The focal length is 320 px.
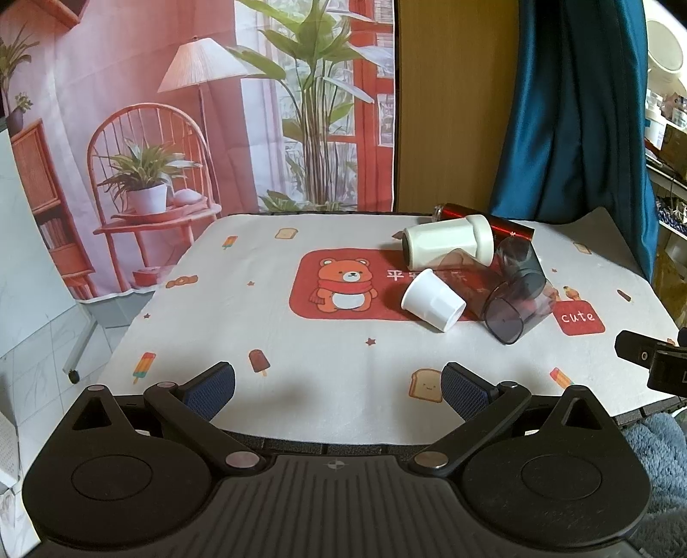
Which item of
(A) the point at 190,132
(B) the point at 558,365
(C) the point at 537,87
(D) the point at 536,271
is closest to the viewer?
(B) the point at 558,365

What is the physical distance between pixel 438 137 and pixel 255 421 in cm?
71.2

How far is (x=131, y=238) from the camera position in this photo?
84.3cm

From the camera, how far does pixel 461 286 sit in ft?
1.33

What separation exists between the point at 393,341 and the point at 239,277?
10.72 inches

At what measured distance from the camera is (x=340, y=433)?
29.7 cm

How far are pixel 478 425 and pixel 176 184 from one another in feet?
2.98

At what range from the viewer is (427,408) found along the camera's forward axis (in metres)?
0.31

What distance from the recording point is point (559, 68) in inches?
15.35

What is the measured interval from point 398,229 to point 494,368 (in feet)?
1.14

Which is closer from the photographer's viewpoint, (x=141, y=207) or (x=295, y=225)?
(x=295, y=225)

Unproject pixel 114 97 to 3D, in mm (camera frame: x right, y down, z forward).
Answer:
(-587, -506, 572)

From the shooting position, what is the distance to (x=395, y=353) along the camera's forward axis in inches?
14.80

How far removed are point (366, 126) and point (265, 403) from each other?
70.0cm

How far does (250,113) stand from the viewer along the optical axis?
69.0 cm

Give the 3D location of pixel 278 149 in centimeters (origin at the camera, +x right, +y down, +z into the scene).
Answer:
(-15.5, -36.2, 76.1)

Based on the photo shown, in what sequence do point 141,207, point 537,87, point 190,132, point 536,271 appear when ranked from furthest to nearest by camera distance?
point 141,207
point 190,132
point 537,87
point 536,271

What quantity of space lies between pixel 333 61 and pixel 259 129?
0.26 meters

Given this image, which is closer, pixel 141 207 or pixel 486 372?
pixel 486 372

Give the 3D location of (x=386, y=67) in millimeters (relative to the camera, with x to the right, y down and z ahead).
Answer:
(119, -549, 648)

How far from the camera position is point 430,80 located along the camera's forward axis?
0.61 meters

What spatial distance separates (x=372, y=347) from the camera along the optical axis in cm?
38.5

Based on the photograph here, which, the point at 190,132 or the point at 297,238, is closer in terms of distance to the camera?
the point at 297,238
